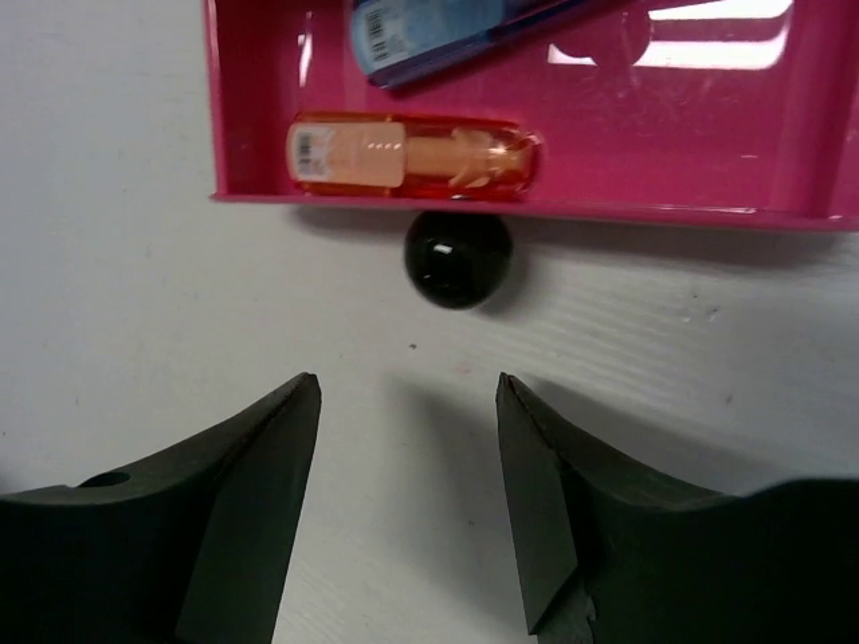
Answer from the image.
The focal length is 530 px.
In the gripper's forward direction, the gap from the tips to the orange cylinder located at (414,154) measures 0.05 m.
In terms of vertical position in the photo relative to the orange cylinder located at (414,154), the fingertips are further down.
